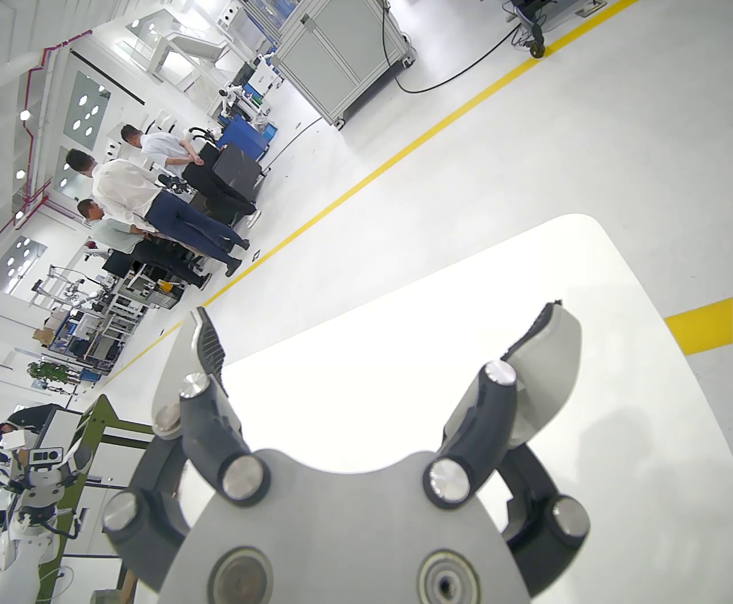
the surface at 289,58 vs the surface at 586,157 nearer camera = the surface at 586,157
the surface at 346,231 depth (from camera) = 1.86 meters
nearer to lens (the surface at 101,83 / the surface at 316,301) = the surface at 316,301
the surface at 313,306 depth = 1.71 meters
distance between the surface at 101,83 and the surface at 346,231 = 6.96 meters
